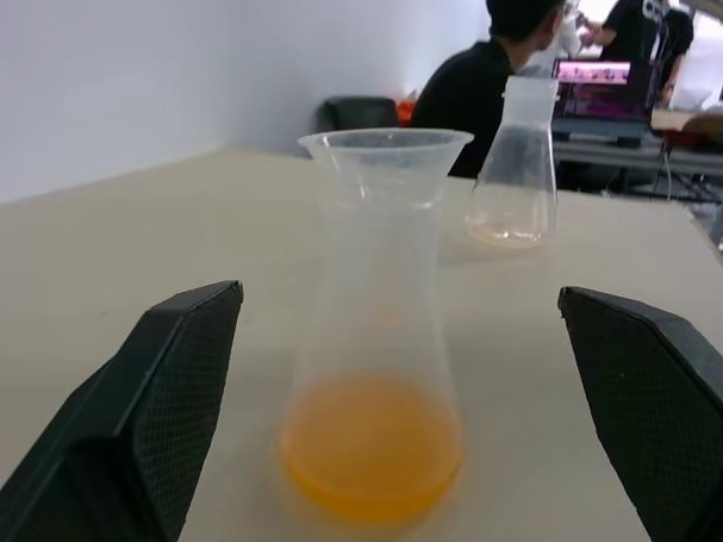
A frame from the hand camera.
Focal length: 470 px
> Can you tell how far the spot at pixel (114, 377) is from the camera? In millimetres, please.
About 63 mm.
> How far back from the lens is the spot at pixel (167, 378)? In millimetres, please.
About 65 mm.
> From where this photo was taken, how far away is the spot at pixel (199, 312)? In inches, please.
About 3 in.
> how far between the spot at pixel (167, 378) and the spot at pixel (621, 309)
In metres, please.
About 0.07 m.
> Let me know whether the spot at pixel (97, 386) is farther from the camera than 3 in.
No.
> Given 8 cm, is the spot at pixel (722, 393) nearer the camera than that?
Yes.
